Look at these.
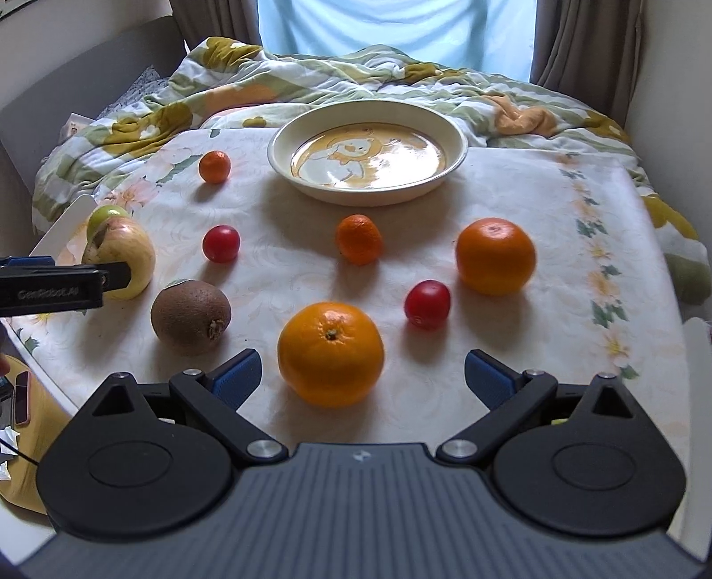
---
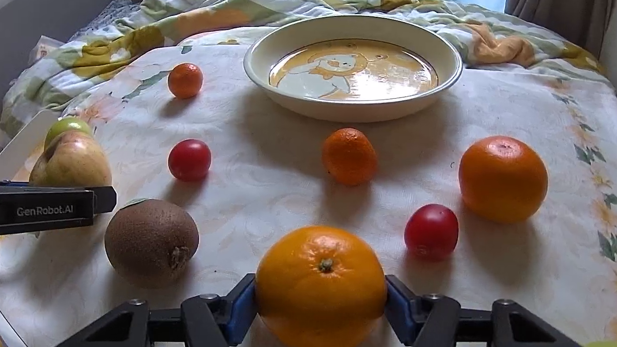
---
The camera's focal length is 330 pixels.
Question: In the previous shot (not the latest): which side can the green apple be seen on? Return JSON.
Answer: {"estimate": "left"}

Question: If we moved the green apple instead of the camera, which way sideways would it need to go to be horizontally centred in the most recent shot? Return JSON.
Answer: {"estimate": "right"}

